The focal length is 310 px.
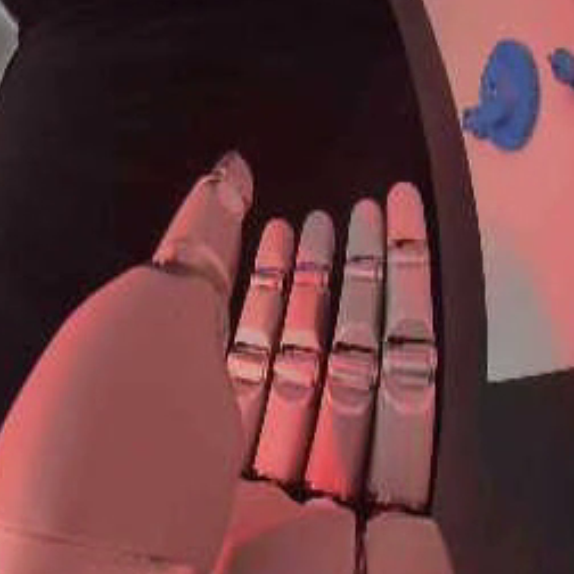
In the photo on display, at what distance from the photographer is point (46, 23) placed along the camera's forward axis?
1007mm

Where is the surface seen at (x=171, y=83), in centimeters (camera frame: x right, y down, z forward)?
(-31.8, -50.1, 79.9)

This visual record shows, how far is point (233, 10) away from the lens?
2.771ft

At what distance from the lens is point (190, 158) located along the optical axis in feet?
2.41

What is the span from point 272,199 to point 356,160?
212mm

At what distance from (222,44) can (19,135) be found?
2.878 feet

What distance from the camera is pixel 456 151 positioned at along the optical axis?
28.6 cm

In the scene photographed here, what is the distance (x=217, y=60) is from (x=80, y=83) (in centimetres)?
55.1

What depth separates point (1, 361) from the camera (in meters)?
0.66

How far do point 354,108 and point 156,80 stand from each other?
0.59 metres

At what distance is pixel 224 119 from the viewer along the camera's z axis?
2.468 feet

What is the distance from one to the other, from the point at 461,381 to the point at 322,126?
1.940 feet

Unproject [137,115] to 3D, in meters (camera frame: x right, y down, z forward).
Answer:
(-0.424, -0.425, 0.785)

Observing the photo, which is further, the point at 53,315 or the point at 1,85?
the point at 1,85

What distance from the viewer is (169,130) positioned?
760 millimetres

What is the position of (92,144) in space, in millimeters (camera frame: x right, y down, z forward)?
(-587, -373, 780)

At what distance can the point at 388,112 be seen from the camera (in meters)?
0.72

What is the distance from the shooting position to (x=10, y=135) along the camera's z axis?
0.85 m

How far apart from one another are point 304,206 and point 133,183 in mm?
458
